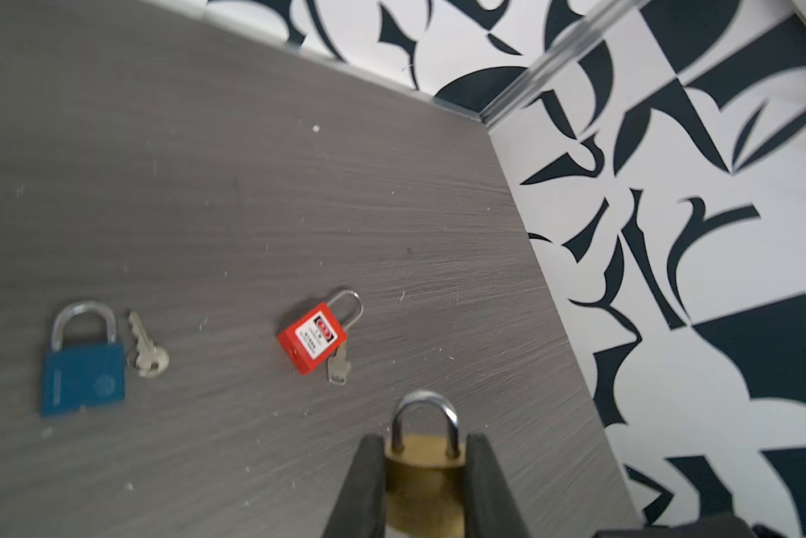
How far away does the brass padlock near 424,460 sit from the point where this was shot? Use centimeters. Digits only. 8.2
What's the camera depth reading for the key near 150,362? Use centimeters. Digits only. 26.1
